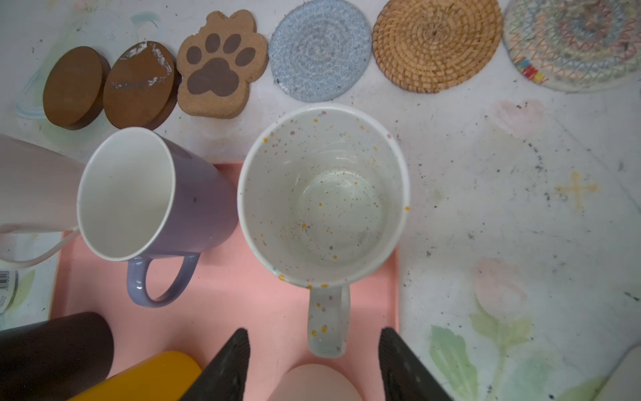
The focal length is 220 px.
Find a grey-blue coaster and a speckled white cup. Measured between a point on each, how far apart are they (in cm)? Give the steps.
Grey-blue coaster: pixel (321, 38), depth ~ 22.6 cm
Speckled white cup: pixel (324, 185), depth ~ 20.2 cm
Gap across the image ~ 14.1 cm
Depth gap = 22.6 - 20.2 = 2.4 cm
Distance = sqrt(gap across the image**2 + depth gap**2) = sqrt(14.1**2 + 2.4**2) = 14.3 cm
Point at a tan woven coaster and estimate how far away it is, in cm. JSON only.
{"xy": [435, 39], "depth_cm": 20.2}
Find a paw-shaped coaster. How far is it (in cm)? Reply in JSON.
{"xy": [223, 59], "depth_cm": 25.0}
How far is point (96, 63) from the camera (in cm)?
29.2
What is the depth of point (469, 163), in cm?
18.5
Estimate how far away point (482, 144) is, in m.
0.185
